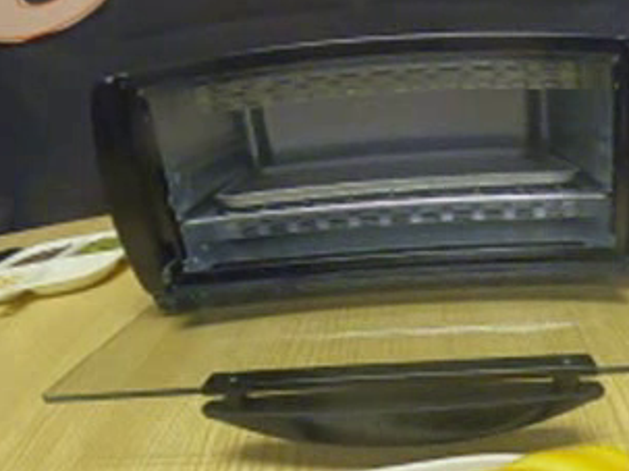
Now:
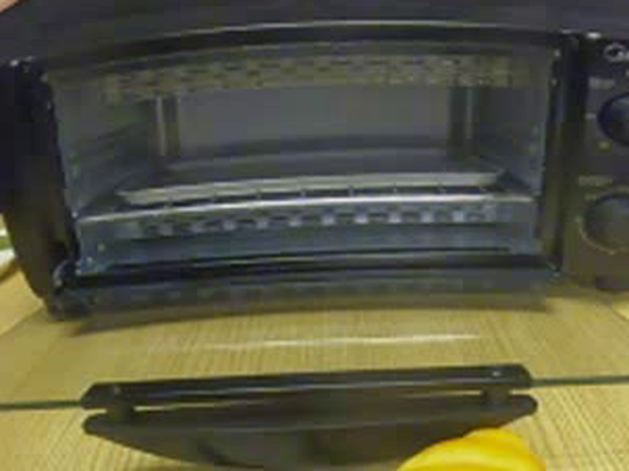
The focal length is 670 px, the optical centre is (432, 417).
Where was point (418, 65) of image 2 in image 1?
[488, 71]
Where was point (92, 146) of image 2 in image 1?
[190, 154]
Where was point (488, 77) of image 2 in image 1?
[556, 81]
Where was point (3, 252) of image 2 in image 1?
[111, 252]
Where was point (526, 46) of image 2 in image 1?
[587, 51]
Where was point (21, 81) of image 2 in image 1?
[118, 96]
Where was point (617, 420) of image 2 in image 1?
out of view
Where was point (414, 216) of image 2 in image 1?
[496, 214]
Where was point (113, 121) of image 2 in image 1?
[207, 130]
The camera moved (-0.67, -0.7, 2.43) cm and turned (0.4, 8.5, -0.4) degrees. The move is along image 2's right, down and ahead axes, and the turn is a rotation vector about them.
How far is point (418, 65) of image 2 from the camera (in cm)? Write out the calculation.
Same point in image 1: (488, 71)
Lens distortion: too large to triangulate
Estimated depth ≈ 31.0 cm
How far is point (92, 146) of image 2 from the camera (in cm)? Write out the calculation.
Same point in image 1: (190, 154)
Lens distortion: too large to triangulate
Estimated depth ≈ 34.2 cm
